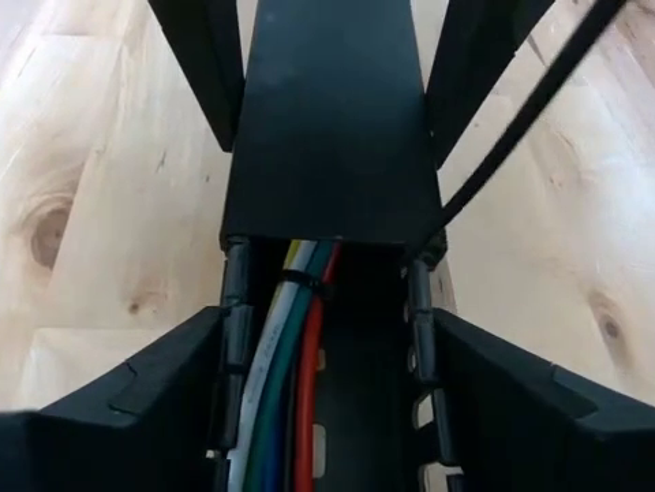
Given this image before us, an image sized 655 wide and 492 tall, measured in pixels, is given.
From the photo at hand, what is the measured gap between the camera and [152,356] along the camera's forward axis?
0.073m

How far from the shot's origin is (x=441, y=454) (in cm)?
9.1

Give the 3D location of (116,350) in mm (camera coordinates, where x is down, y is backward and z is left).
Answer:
(31, -125, 62)

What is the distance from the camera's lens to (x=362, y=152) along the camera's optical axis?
0.367ft

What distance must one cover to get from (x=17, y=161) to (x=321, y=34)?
121mm

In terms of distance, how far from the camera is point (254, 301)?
9.6cm

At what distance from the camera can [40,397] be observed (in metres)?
0.116

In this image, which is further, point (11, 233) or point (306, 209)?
point (11, 233)

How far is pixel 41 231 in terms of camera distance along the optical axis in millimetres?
142

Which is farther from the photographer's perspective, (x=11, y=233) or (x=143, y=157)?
(x=143, y=157)

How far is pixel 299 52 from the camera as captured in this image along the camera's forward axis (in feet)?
0.414

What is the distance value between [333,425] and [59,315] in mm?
89

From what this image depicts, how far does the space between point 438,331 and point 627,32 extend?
237 mm

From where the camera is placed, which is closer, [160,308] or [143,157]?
[160,308]

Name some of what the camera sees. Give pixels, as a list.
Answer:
- cables (283, 366)

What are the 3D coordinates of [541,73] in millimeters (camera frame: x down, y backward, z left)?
(-82, -218, -101)

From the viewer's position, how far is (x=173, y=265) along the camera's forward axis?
142 mm

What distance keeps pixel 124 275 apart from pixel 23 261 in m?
0.034
